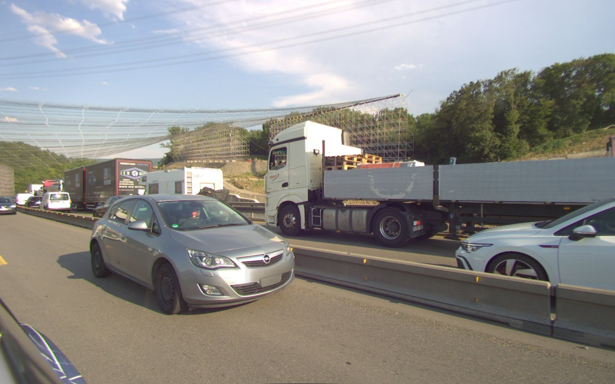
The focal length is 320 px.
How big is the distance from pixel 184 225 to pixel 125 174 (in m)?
21.1

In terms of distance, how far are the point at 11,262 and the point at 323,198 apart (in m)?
7.71

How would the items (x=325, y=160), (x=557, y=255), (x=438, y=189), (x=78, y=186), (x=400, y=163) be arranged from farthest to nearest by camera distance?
(x=78, y=186) > (x=325, y=160) > (x=400, y=163) > (x=438, y=189) > (x=557, y=255)

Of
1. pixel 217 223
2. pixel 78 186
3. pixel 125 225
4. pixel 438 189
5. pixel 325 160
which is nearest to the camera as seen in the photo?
pixel 125 225

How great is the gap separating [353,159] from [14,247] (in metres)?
10.3

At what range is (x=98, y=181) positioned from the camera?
987 inches

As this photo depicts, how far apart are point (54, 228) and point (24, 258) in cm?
921

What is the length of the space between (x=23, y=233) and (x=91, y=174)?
15.0 m

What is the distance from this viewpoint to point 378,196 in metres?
8.50

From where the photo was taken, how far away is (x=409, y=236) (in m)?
7.94

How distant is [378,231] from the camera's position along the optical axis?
8508 mm

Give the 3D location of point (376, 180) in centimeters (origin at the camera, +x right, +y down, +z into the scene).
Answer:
(197, -29, 855)

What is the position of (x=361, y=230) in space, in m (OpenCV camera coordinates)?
(1.64, 1.08, 8.98)

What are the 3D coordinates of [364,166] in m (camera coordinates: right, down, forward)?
(1.81, -0.70, 9.30)

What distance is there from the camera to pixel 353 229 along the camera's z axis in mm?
9117

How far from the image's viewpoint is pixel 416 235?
26.0ft

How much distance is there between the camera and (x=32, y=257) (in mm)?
7726

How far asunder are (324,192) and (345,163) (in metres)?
1.30

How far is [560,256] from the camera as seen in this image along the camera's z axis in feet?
13.2

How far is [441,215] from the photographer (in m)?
8.26

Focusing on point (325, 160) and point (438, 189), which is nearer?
point (438, 189)

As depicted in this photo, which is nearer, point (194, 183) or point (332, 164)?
point (332, 164)

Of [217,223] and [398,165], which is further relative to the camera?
[398,165]
